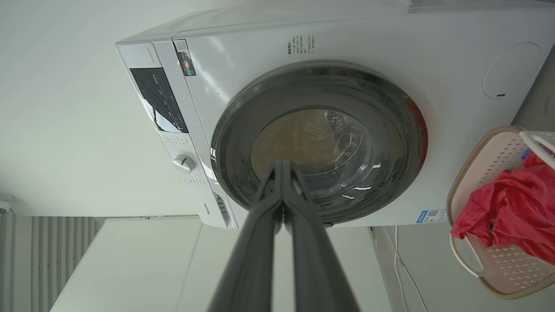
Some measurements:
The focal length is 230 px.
pixel 39,39 → the dark control panel @ 158,102 length: 97.0 cm
the dark control panel @ 158,102 depth (from camera): 48.6 cm
nearest pick (pixel 267,104, the knob @ 184,162): pixel 267,104
